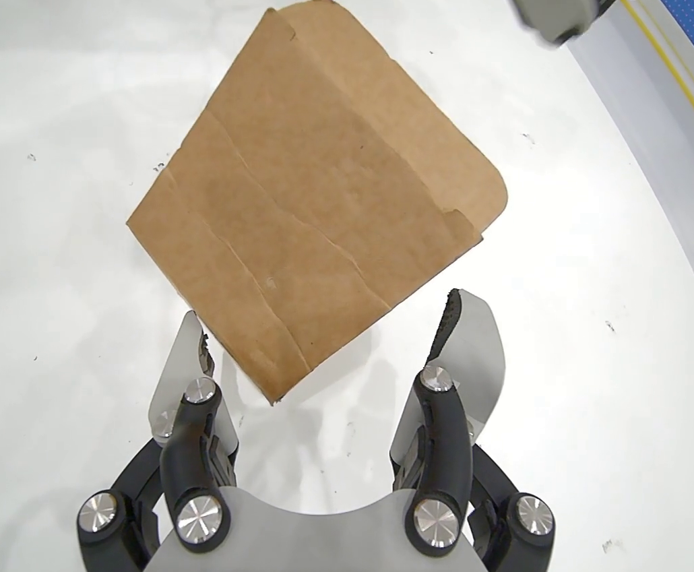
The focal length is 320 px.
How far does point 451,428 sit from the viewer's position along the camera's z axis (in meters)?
0.071

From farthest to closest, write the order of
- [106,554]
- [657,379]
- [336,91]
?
[657,379], [336,91], [106,554]

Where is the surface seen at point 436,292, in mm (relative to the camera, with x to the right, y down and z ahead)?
(57, 7, 228)

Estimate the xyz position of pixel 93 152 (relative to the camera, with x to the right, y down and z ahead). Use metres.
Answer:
(-0.160, -0.083, 0.192)

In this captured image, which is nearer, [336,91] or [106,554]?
[106,554]

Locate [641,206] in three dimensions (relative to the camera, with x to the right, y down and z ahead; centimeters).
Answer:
(28.7, -7.8, 31.9)

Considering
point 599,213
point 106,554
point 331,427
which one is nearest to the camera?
point 106,554

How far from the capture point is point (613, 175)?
0.320 metres

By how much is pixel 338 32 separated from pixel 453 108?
233 millimetres

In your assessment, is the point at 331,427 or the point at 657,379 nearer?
the point at 331,427

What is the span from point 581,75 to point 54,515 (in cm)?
56.4

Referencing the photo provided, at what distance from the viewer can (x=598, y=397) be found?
0.240 meters

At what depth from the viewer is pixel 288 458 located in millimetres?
172

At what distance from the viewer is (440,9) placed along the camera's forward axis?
32.2 cm

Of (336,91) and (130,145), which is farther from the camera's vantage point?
(130,145)

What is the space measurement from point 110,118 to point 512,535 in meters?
0.284

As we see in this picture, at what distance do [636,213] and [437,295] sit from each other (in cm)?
24.8

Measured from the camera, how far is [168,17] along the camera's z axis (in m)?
0.237

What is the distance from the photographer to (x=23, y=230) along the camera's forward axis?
0.551 feet

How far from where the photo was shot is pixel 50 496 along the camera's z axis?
13.6 centimetres

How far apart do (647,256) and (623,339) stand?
97 mm

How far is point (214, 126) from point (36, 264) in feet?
0.505

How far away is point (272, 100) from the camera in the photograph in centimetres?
8.9
